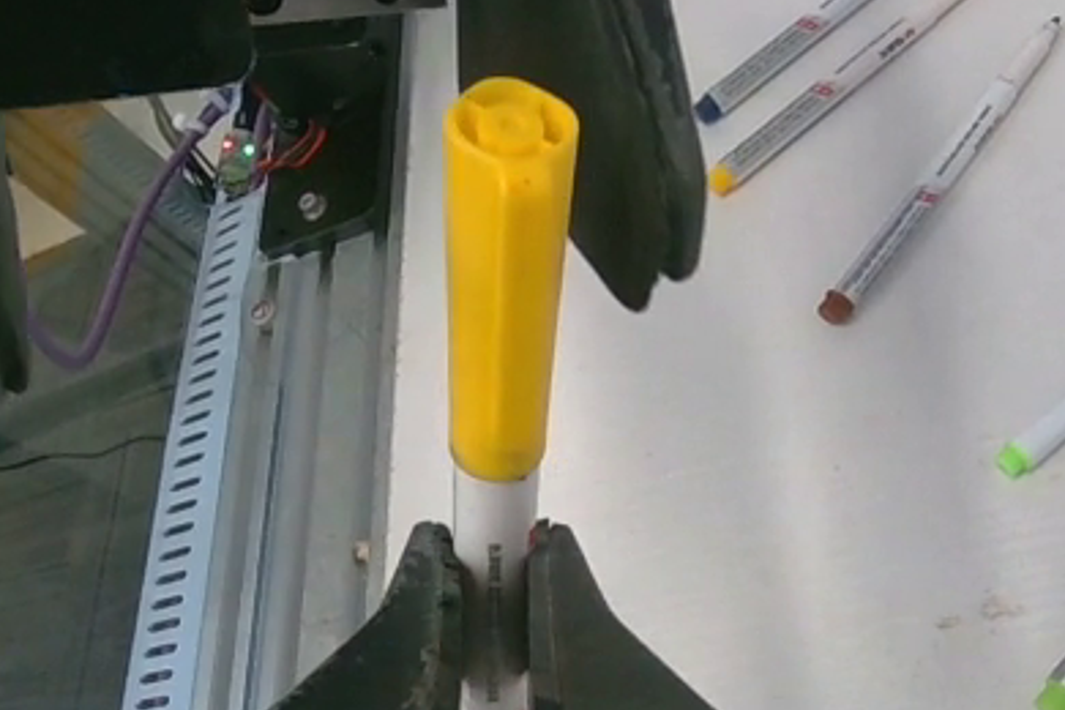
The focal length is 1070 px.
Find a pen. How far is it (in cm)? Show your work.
Position in the image: (989, 113)
Opposite edges: (827, 321), (1062, 23)
Span in pixels = sqrt((1062 - 827)^2 + (321 - 23)^2) = 380 px
True span: about 13.2 cm
Depth = focal length * true span / span in pixels = 1070 * 13.2 / 380 = 37.2 cm
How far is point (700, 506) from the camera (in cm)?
34.6
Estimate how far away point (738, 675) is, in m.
0.32
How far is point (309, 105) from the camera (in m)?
0.52
